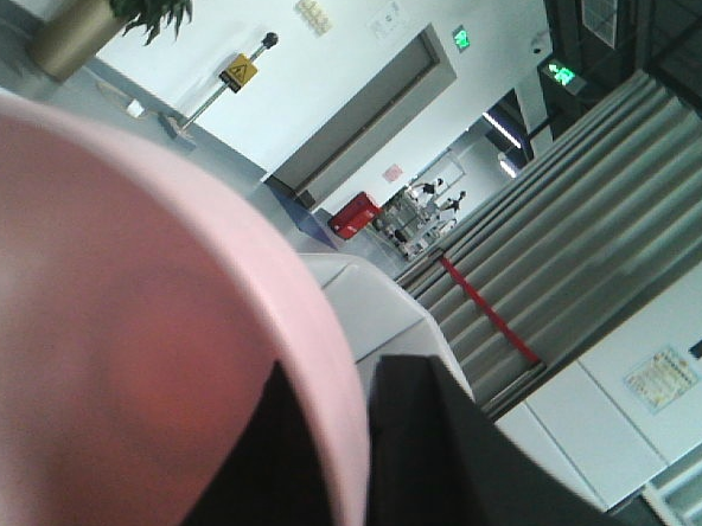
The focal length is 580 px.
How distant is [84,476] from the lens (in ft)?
0.510

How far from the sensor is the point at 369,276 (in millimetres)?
1013

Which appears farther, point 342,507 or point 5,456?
point 5,456

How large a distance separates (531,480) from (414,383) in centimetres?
3.6

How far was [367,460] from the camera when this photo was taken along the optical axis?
9.7 cm

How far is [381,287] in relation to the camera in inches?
39.71

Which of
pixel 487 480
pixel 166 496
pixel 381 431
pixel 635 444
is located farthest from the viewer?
pixel 635 444

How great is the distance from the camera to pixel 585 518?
0.233ft

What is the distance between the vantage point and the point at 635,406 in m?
2.519

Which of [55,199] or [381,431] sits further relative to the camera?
[55,199]

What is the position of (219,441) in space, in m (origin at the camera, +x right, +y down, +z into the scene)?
(-0.036, 0.048, 0.160)

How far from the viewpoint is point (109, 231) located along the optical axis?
0.145m

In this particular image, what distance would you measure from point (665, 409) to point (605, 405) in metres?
0.232

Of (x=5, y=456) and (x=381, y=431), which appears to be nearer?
(x=381, y=431)

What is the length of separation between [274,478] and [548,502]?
37 millimetres

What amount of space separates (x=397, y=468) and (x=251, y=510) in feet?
0.080

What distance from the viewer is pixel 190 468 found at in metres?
0.160

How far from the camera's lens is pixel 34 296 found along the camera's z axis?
154 mm

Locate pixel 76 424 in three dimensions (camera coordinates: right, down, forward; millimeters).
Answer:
(-74, 44, 160)

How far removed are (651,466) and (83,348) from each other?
2.746m

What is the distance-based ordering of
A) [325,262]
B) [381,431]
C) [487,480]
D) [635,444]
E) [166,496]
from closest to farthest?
[487,480], [381,431], [166,496], [325,262], [635,444]

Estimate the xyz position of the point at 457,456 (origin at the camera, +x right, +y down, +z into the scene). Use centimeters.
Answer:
(1.5, 2.8, 8.6)

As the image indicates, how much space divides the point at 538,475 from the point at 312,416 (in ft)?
0.106
